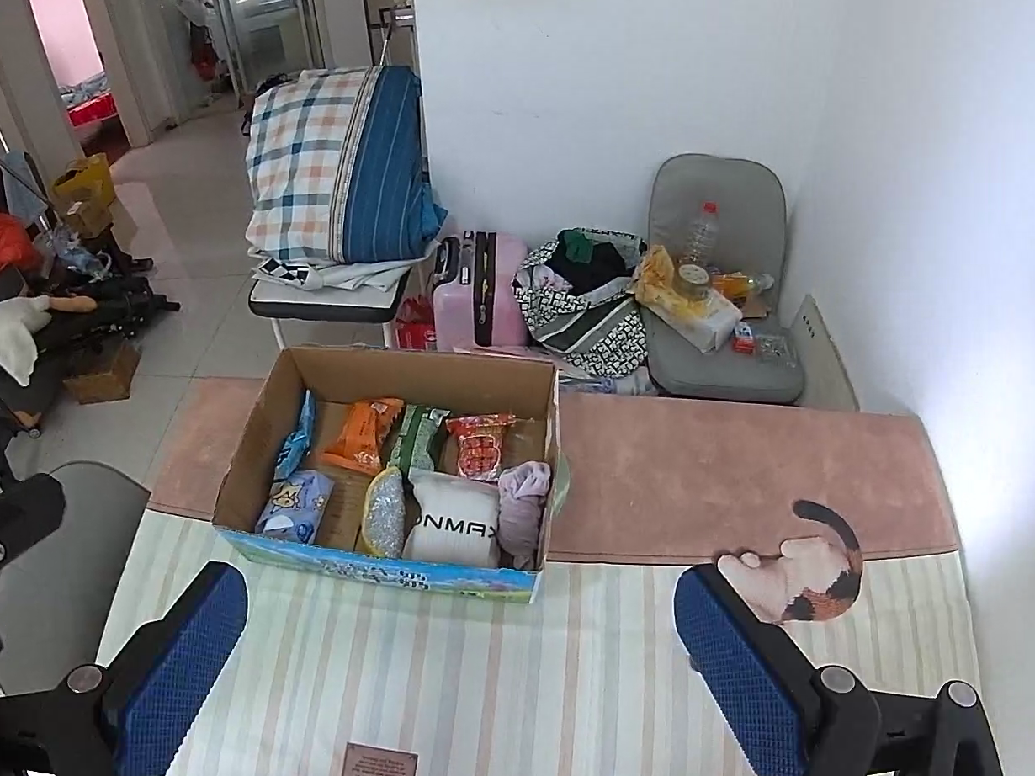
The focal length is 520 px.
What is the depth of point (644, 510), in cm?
60.5
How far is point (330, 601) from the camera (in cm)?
55.6
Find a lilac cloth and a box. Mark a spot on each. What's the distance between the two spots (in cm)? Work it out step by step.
Lilac cloth: pixel (526, 486), depth ≈ 51.1 cm
Box: pixel (100, 376), depth ≈ 169.0 cm
Difference in the image plane ≈ 148.4 cm
Depth difference = 169.0 − 51.1 = 117.9 cm
Straight-line distance = √(difference in the image plane² + depth difference²) = √(148.4² + 117.9²) = 189.5 cm
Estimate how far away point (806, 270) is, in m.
1.074
